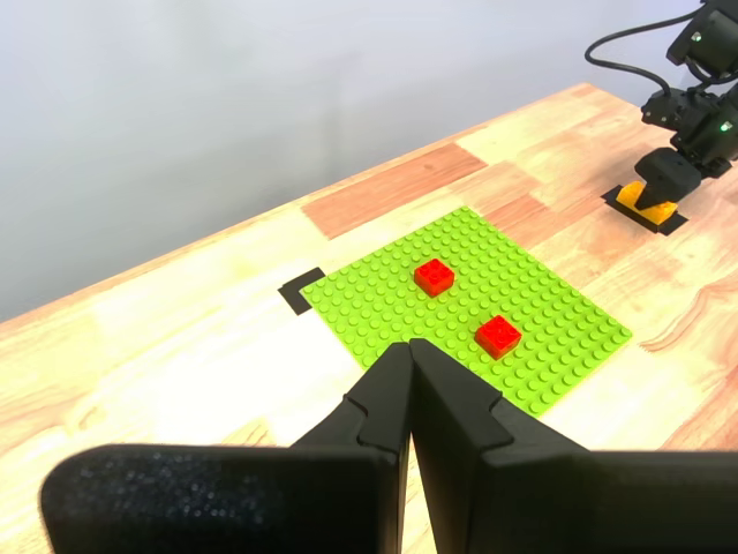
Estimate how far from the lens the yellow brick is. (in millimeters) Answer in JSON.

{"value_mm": 585}

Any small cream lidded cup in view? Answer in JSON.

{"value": false}

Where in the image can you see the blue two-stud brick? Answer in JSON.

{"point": null}

